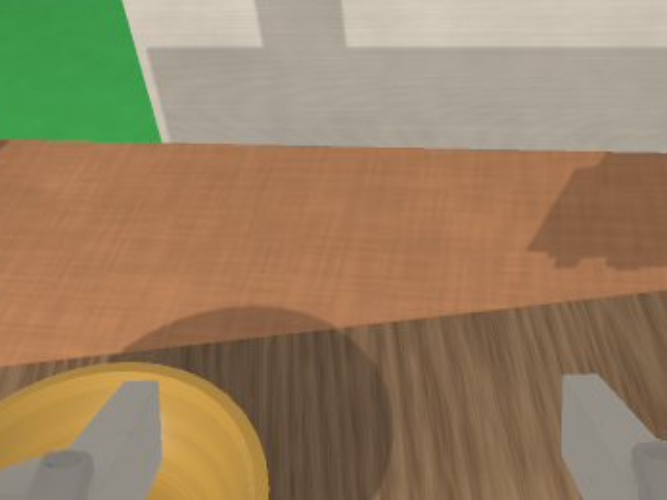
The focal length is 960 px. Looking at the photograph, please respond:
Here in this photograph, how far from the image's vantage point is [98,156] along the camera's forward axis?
357 mm

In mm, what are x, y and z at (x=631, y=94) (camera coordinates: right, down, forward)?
(221, -115, 702)

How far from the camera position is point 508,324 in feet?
0.896

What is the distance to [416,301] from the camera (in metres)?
0.284

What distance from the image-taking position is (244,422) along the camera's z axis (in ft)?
0.751

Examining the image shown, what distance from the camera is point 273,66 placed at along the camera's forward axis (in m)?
0.743

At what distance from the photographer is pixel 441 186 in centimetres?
32.1

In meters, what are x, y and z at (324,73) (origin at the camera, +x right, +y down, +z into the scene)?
(-0.007, -0.137, 0.739)

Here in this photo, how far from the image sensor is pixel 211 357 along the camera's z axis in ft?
0.910

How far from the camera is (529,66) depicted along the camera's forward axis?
27.60 inches

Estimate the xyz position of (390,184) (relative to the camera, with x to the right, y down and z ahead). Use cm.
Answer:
(1.9, -2.2, 32.5)

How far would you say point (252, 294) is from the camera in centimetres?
29.5
